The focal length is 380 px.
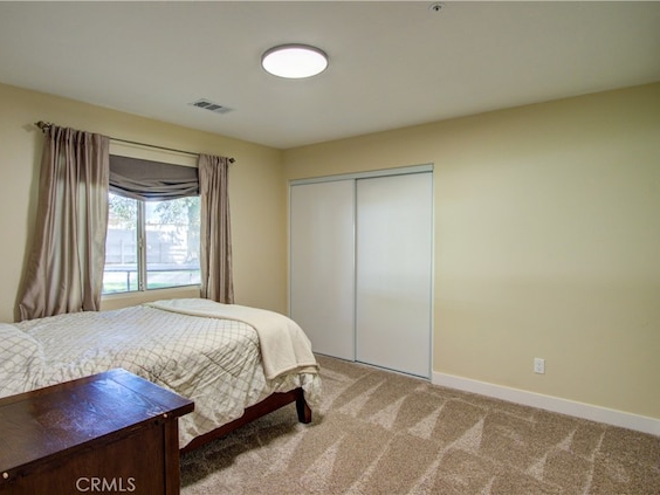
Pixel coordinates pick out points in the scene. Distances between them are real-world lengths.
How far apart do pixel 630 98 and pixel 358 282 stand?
2.63m

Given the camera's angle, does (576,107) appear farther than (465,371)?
No

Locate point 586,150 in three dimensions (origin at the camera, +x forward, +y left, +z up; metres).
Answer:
(2.85, -1.85, 0.70)

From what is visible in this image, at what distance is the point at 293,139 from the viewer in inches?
164

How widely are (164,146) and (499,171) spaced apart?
2.93 m

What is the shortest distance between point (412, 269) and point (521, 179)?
121 centimetres

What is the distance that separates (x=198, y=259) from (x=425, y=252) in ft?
7.31

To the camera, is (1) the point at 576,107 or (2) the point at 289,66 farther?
(1) the point at 576,107

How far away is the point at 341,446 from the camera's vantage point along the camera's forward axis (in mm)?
2400

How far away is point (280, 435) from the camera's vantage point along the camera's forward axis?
8.26ft

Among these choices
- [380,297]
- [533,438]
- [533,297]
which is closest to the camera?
[533,438]

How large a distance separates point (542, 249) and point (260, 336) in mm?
2231

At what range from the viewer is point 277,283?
15.2ft

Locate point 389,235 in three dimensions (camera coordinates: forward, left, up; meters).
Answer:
(3.85, -0.59, 0.12)

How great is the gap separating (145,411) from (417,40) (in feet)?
6.88

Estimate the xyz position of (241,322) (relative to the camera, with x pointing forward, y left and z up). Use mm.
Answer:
(2490, 584, -493)

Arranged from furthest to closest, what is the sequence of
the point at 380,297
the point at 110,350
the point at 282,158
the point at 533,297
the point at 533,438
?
1. the point at 282,158
2. the point at 380,297
3. the point at 533,297
4. the point at 533,438
5. the point at 110,350

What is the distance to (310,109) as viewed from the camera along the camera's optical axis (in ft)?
10.3

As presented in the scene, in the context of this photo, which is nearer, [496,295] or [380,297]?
[496,295]

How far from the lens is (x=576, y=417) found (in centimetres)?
288

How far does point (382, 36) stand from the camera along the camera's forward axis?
2005mm

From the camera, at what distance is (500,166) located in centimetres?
319

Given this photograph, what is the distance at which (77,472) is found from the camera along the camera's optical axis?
0.93 m
